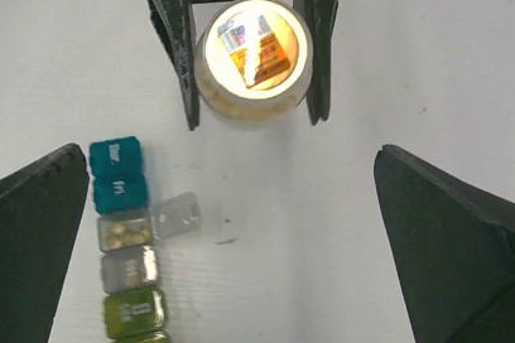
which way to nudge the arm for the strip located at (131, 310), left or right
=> left
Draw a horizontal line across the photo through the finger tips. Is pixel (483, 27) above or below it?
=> above
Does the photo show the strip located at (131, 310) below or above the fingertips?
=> below
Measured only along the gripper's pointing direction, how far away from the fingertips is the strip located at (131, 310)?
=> 1.9 centimetres
